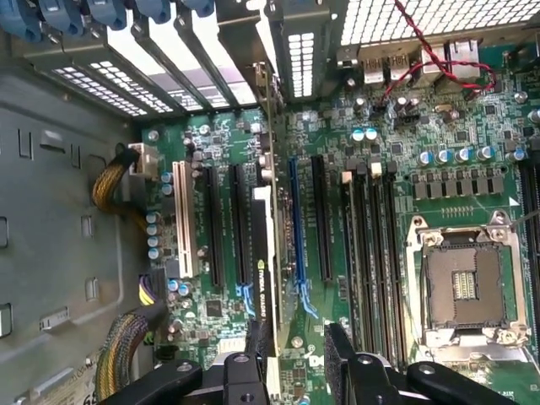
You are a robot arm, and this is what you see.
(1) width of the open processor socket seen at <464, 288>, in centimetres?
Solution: Around 7.7cm.
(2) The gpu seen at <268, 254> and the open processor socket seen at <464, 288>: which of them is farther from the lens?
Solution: The open processor socket.
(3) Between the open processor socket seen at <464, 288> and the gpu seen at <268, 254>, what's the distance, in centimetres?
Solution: Around 15.5cm.
